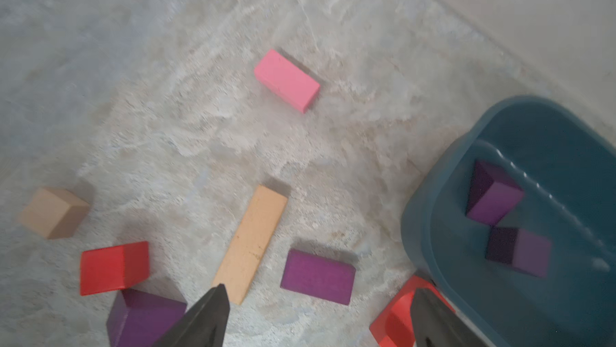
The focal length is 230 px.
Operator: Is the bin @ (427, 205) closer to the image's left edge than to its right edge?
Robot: no
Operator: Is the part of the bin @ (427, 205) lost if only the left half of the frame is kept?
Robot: yes
